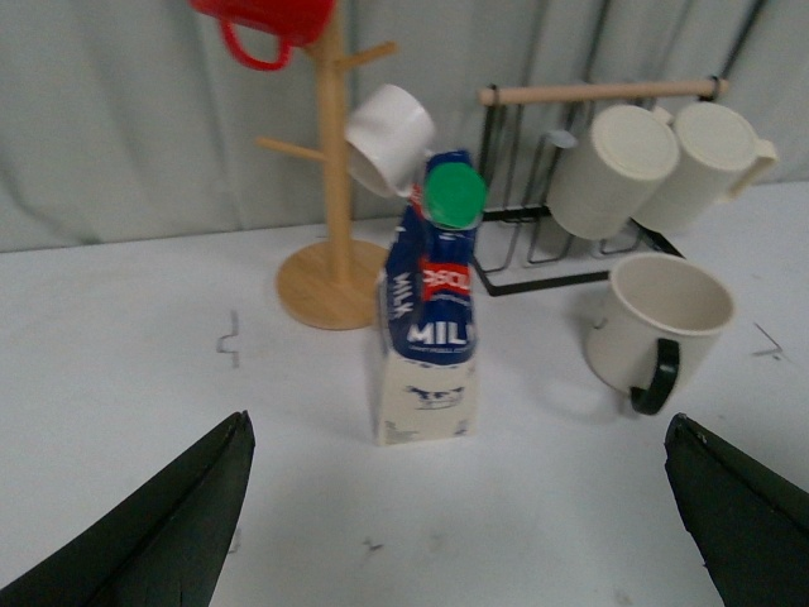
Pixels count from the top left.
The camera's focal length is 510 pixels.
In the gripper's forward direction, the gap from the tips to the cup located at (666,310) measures 11.8 in.
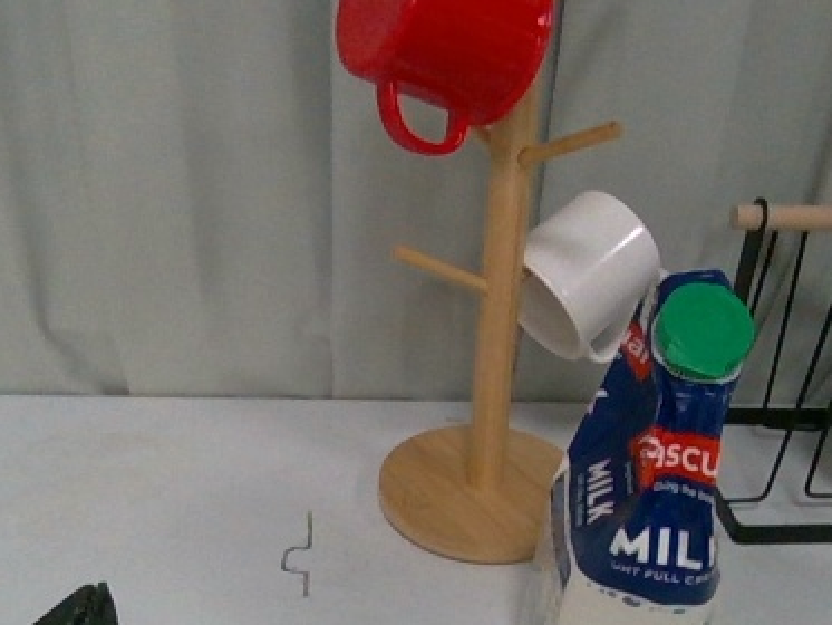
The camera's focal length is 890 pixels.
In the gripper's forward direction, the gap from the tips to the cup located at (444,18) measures 12.1 in.
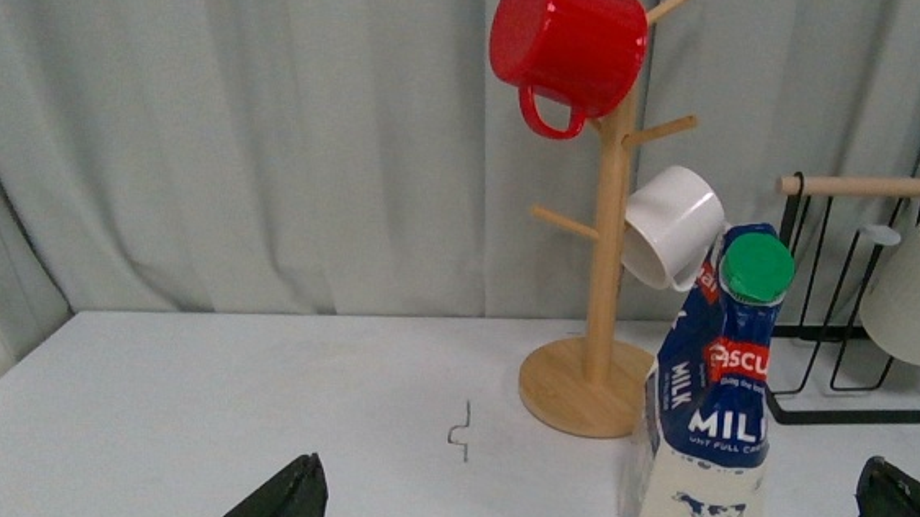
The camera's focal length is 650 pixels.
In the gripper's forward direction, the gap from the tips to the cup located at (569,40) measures 12.1 in.
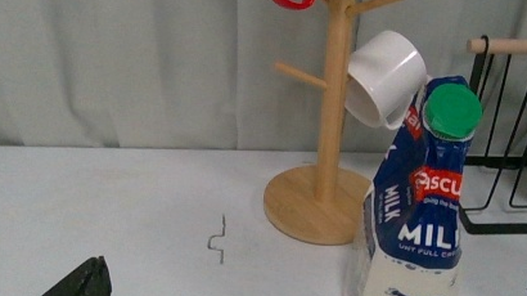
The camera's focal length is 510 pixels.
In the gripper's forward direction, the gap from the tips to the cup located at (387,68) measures 14.3 in.
